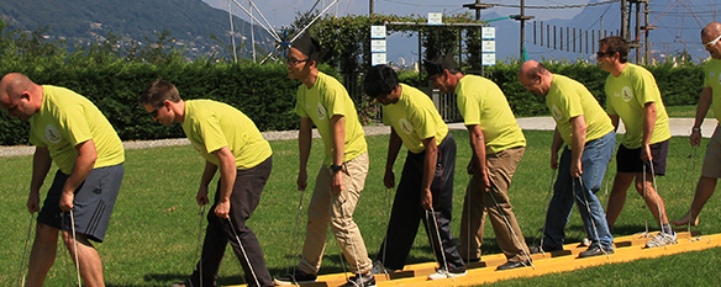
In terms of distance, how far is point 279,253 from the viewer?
774cm

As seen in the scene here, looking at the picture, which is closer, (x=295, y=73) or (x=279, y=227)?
(x=295, y=73)

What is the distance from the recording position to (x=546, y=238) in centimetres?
722

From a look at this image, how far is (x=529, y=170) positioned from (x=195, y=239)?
563 centimetres

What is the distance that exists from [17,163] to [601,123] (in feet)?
38.5

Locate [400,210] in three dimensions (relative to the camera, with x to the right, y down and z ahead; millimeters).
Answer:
(286, 462, 6580)

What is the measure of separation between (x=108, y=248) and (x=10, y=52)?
15.4 meters

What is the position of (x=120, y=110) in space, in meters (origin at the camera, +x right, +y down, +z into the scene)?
(-5.24, -0.75, 21.08)

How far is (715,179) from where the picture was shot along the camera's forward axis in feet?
25.9

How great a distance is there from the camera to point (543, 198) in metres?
10.1

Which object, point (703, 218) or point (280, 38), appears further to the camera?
point (280, 38)

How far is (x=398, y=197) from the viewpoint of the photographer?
21.5 feet

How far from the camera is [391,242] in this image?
261 inches

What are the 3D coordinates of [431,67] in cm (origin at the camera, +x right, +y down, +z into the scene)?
(50, -53, 649)

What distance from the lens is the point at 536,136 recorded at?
18221 mm

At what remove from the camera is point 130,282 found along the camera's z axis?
22.3ft

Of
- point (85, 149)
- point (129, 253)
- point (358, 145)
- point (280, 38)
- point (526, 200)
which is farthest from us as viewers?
point (280, 38)

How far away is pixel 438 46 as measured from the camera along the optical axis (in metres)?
25.8

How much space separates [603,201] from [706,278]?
14.8ft

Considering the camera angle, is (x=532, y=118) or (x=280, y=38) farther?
(x=280, y=38)

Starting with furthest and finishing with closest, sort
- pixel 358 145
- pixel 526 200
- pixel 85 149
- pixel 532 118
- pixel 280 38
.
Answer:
pixel 280 38 → pixel 532 118 → pixel 526 200 → pixel 358 145 → pixel 85 149

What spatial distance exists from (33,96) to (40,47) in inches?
1484

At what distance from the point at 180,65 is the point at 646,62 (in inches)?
739
